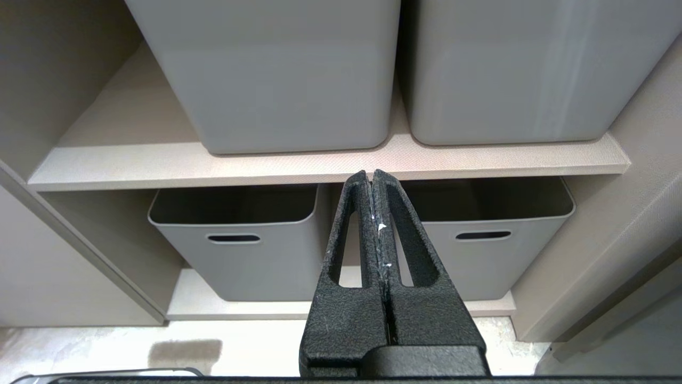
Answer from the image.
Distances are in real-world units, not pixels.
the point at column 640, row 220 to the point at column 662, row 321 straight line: 6.4 inches
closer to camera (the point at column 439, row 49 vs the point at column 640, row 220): the point at column 439, row 49
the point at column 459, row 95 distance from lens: 13.7 inches
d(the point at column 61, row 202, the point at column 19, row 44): 7.6 inches
